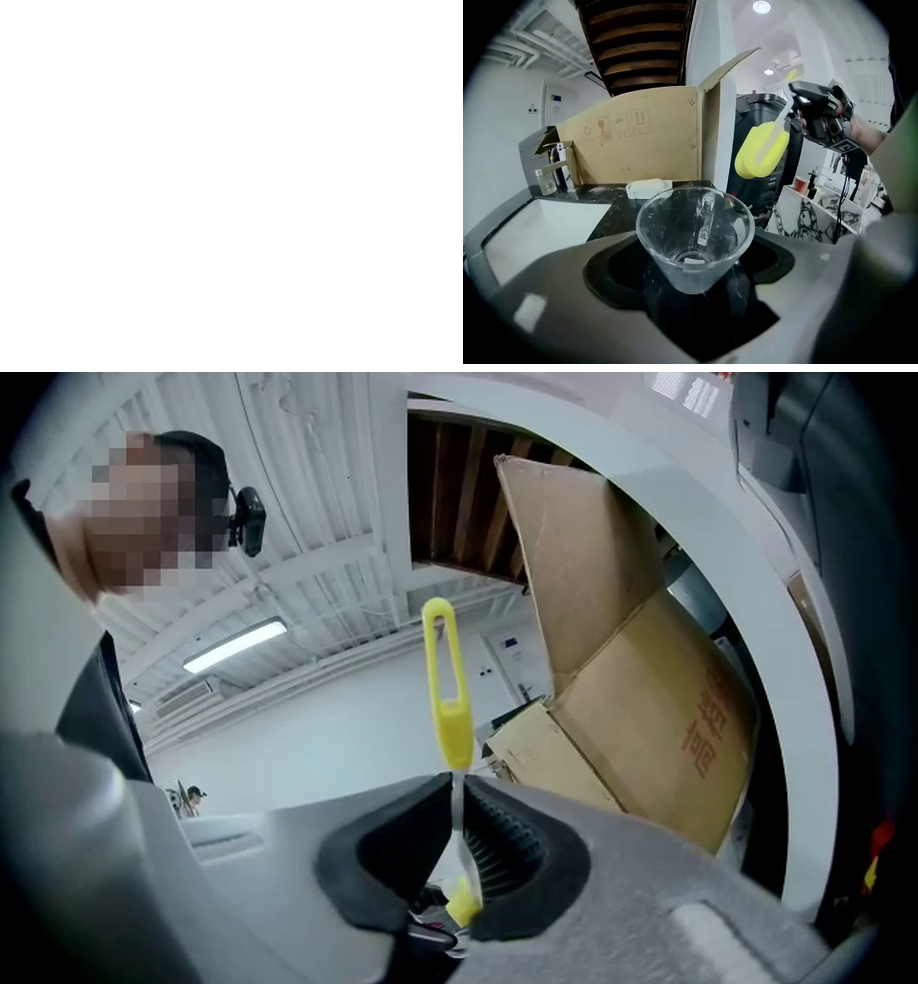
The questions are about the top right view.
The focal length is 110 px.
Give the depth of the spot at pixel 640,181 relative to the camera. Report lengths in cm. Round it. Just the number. 29
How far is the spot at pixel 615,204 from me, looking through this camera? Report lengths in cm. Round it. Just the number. 23
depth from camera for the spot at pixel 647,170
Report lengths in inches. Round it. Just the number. 13
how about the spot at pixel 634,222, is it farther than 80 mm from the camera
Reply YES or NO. YES
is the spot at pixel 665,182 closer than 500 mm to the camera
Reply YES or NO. YES
